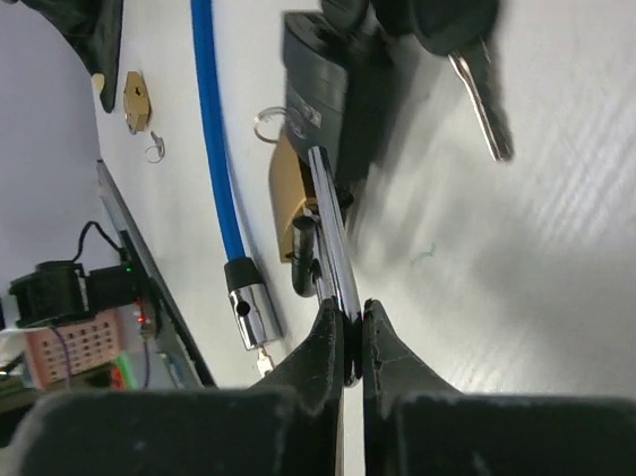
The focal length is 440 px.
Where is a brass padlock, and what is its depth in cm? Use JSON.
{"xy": [137, 104], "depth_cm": 44.6}
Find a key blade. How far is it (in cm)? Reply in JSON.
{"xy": [471, 63], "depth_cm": 13.3}
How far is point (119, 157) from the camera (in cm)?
64.3
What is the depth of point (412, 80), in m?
0.161
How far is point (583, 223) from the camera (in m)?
0.121
